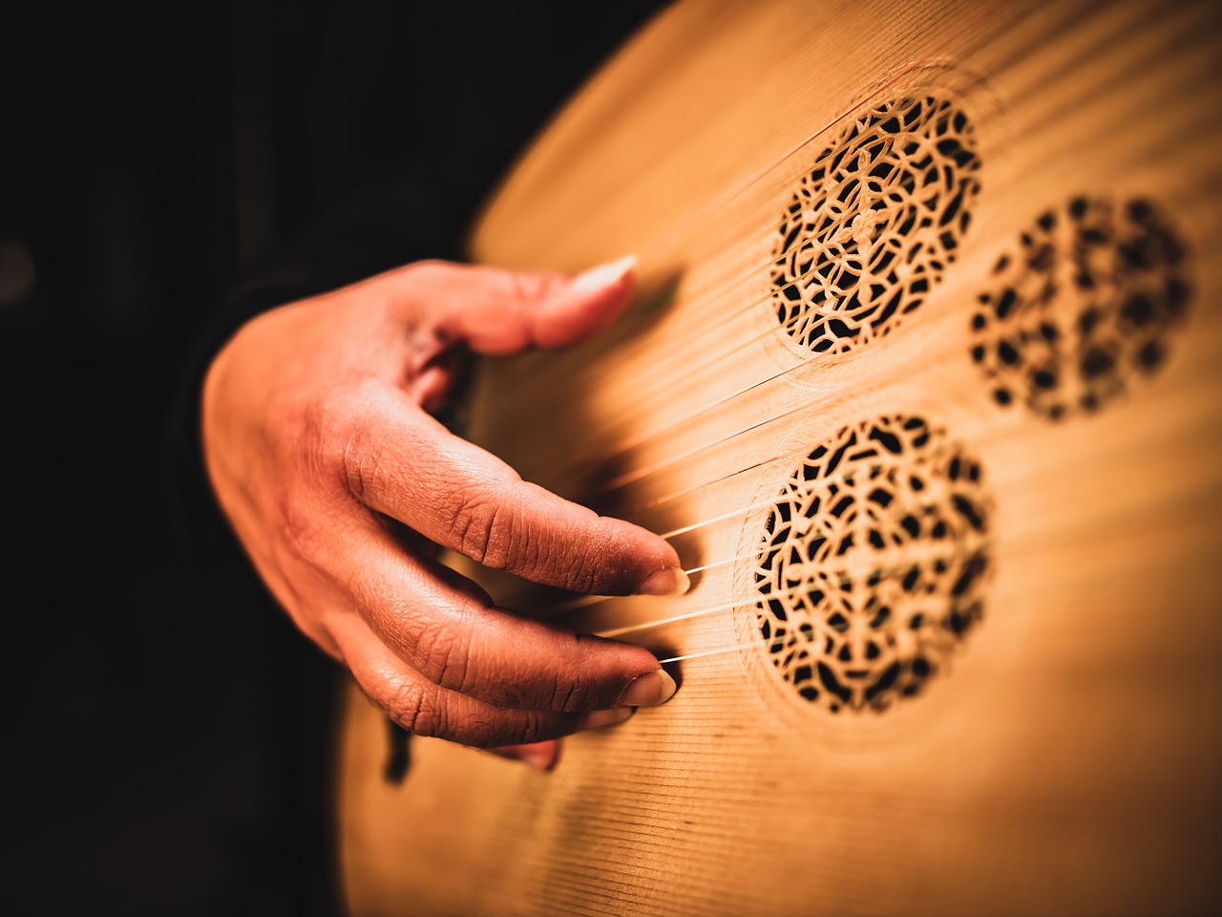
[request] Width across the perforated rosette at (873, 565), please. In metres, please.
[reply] About 0.073 metres
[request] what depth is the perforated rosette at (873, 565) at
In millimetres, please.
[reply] About 184 millimetres
